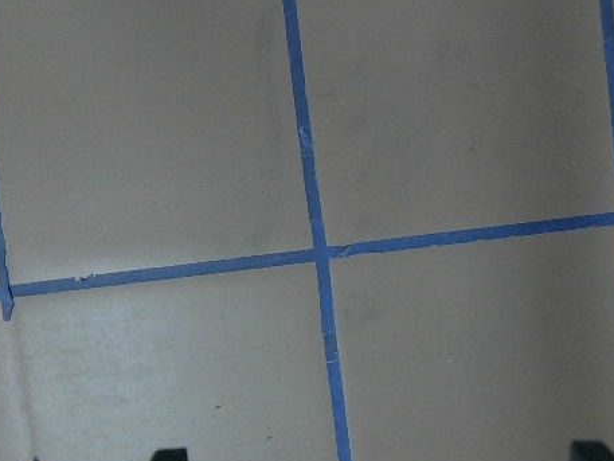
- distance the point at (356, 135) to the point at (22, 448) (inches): 14
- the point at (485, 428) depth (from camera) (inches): 19
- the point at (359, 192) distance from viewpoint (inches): 19
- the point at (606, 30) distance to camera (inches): 18
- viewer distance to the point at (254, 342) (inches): 19
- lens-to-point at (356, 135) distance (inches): 19
